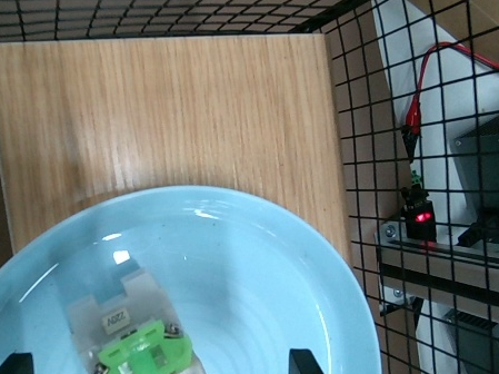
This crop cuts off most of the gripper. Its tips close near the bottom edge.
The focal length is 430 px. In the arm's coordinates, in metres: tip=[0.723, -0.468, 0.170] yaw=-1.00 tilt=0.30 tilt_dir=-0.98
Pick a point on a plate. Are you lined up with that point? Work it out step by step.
Plate: pixel (258, 286)
Going straight down, the gripper lands at: (164, 360)
Gap right in the picture ≈ 0.048 m
Gap up in the picture ≈ 0.019 m
Picture right, in the arm's axes = (cos(yaw), sin(yaw)) = (cos(-1.00), sin(-1.00)) = (0.540, -0.841)
Picture up, in the arm's axes = (-sin(yaw), cos(yaw)) = (0.841, 0.540)
Move = gap right × picture right + gap up × picture up = 0.048 × (0.540, -0.841) + 0.019 × (0.841, 0.540) = (0.042, -0.030) m
New position = tip + move = (0.723, -0.468) + (0.042, -0.030) = (0.765, -0.498) m
Length of the move = √(0.042² + (-0.030)²) = 0.052 m
Lined up (within 0.02 m)? 0.052 ≥ 0.02, so no
